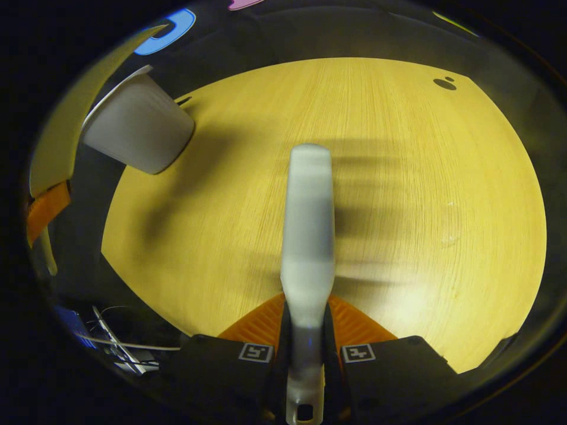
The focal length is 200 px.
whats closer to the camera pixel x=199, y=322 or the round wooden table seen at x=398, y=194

The round wooden table seen at x=398, y=194.

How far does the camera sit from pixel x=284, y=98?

Roughly 29.6 centimeters.

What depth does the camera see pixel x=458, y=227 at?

Roughly 14.2 centimeters.

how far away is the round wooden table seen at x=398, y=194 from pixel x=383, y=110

Roughly 16.1 centimeters.

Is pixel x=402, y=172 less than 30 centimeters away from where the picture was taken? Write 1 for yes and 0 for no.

1

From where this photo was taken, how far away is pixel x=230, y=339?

Roughly 7.9 centimeters.

